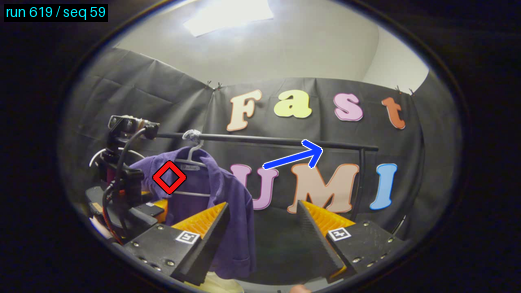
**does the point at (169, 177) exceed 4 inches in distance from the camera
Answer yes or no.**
yes

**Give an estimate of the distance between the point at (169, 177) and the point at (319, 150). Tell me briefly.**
I'd say 25.5 inches.

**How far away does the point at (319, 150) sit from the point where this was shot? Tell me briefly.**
24.5 inches or so.

